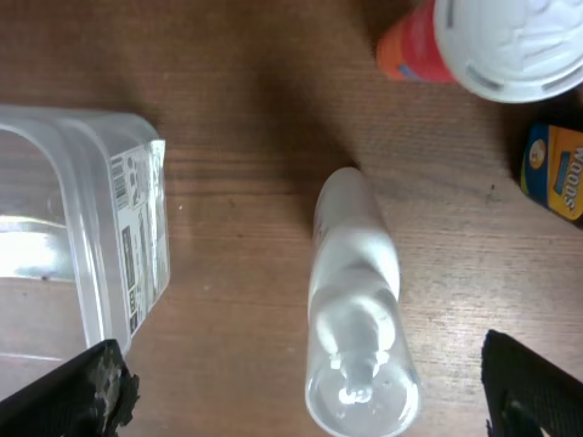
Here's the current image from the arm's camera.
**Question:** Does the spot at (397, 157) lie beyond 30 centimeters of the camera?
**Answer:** No.

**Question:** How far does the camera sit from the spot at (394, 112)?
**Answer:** 21.0 centimeters.

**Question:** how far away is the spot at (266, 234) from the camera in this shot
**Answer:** 24.1 centimeters.

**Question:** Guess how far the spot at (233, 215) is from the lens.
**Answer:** 23.8 centimeters.

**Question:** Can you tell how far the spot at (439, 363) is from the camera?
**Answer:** 26.2 centimeters.

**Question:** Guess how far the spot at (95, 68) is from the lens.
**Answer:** 21.6 centimeters.

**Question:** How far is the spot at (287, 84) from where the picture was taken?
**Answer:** 21.0 centimeters.

